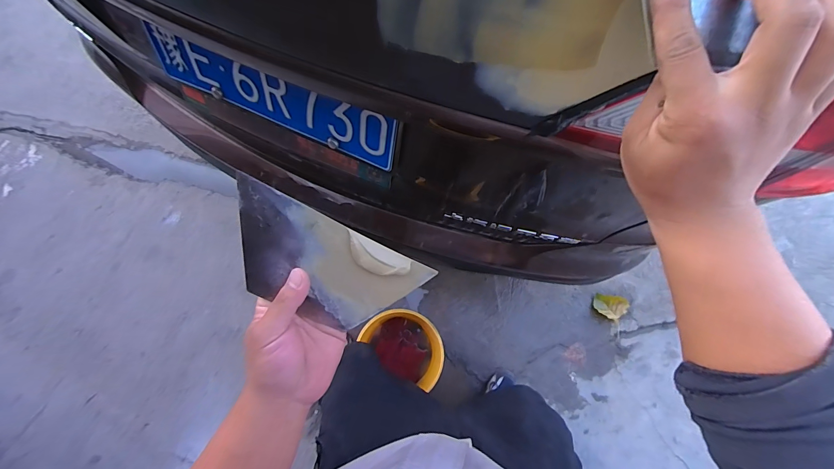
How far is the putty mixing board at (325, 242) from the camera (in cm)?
31.7
